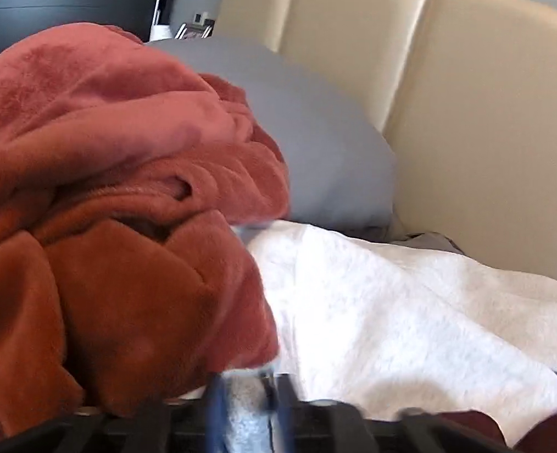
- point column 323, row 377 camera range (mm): 266
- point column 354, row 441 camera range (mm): 72
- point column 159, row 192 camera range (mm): 272
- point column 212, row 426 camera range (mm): 82
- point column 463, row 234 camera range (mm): 656
